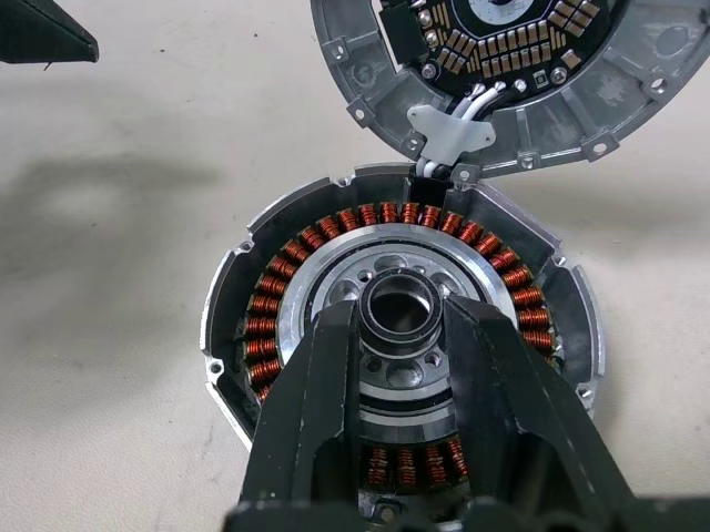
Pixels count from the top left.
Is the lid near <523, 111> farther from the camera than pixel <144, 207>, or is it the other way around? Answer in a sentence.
Pixel <144, 207> lies farther out.
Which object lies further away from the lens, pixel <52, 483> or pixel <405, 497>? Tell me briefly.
Pixel <52, 483>.
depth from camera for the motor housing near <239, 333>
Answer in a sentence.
It's 10.8cm away.
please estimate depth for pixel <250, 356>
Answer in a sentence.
I'd estimate 10.3cm.
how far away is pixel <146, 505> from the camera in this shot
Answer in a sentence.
The depth is 10.9cm.
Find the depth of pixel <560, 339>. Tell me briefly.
Roughly 10.8cm.
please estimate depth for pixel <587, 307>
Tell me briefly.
10.3cm or so.
